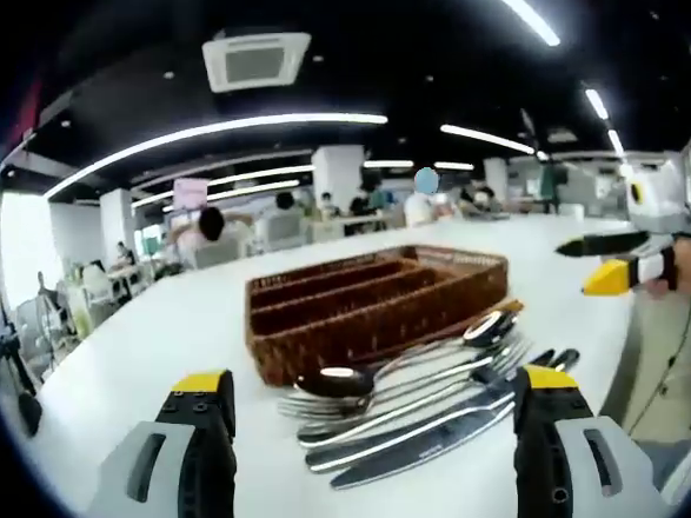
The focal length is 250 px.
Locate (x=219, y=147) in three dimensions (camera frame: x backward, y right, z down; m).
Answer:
(-3.958, -2.408, -2.099)

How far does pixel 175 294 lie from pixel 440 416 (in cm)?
71.6

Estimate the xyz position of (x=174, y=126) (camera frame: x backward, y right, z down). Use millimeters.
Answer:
(-2644, -2541, -1944)

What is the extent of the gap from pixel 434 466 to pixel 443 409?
0.170 ft

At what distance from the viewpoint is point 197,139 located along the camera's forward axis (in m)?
3.351

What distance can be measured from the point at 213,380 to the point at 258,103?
3551 millimetres

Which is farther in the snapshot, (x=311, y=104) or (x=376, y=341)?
(x=311, y=104)

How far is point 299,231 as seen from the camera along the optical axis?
8.584 feet

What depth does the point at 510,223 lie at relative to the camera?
1.045m

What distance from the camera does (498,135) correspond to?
12.240 feet

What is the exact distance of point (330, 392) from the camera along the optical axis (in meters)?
0.169

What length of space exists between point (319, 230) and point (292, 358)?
2749 millimetres

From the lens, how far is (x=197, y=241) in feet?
5.596

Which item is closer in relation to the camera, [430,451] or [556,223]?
[430,451]

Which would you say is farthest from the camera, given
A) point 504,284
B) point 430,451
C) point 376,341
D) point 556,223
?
point 556,223

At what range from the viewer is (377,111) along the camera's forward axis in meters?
3.324

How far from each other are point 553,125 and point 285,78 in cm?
445.8

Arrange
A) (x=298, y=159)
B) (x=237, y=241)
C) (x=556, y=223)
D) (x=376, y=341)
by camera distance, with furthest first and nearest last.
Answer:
1. (x=298, y=159)
2. (x=237, y=241)
3. (x=556, y=223)
4. (x=376, y=341)

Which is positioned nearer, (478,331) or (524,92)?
(478,331)

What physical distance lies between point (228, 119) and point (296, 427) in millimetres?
3931

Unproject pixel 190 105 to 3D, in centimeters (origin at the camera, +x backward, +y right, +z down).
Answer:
(-227.9, -202.1, -195.9)

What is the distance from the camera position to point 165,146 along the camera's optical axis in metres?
3.174

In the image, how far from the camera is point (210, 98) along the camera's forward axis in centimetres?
228.6
